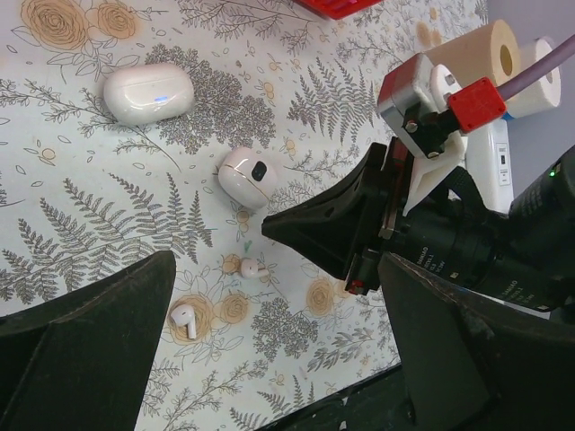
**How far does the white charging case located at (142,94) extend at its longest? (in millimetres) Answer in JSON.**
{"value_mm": 65}

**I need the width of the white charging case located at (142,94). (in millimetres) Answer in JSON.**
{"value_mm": 40}

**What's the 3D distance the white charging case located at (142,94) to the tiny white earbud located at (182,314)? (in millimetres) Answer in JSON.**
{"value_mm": 166}

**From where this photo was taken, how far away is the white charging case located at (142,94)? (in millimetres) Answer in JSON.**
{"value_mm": 248}

